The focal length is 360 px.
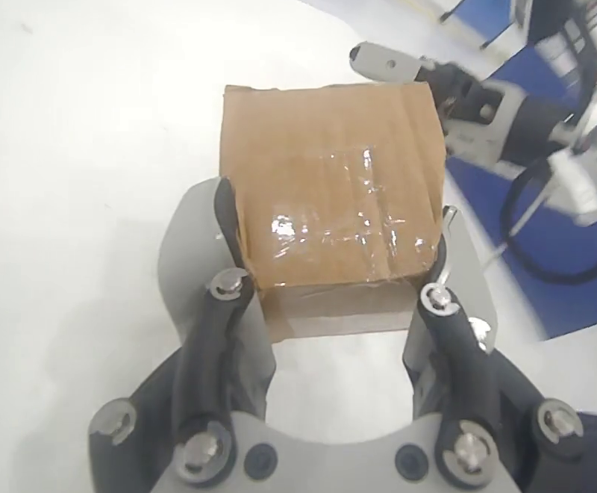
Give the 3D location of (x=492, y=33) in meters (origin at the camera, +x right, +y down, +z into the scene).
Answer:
(2.576, -2.827, 4.224)

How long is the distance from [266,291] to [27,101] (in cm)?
20.9

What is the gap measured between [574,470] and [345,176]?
9.1 centimetres

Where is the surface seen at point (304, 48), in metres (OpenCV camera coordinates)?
(0.006, -0.251, 0.436)

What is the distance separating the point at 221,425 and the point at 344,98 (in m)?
0.107

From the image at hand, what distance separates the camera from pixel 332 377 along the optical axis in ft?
0.802

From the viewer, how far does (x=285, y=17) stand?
442 mm

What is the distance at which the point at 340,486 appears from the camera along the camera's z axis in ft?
0.192

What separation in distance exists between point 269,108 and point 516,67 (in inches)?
21.06

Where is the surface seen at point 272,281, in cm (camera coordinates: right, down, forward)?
(-0.7, 1.0, 10.6)

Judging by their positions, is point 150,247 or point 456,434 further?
point 150,247

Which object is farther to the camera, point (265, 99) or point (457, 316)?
point (265, 99)

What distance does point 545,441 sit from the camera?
6.4 centimetres

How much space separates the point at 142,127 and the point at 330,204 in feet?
0.643

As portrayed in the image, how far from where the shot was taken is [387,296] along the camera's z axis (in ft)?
0.368

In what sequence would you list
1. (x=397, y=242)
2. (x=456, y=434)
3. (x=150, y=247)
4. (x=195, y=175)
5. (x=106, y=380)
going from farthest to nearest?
(x=195, y=175) > (x=150, y=247) > (x=106, y=380) > (x=397, y=242) > (x=456, y=434)

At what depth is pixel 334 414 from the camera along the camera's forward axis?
23.3cm

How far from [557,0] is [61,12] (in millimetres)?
347

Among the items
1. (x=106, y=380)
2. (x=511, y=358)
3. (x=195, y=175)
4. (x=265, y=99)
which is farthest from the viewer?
(x=511, y=358)

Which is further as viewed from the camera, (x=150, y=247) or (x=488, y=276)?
(x=488, y=276)

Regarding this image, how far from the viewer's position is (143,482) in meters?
0.069

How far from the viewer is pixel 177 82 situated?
0.951 feet

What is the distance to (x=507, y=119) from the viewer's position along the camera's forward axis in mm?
207
